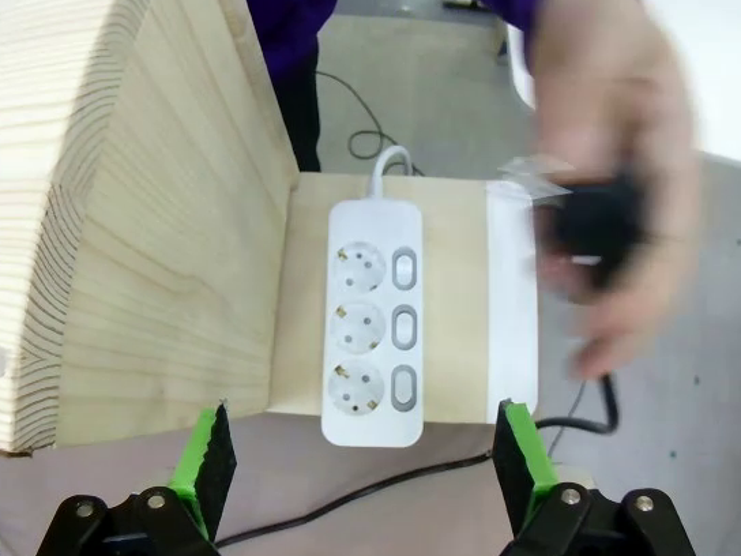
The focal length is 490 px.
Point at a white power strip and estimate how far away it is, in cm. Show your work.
Pixel: (372, 346)
Edge pixels: (372, 183), (372, 446)
Apparent span = 446 - 183 = 263 px
Actual span ≈ 19.6 cm
Depth = focal length * actual span / apparent span = 490 * 19.6 / 263 = 36.5 cm
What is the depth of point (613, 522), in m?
0.09
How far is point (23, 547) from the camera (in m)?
0.39
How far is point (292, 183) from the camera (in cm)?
39.4
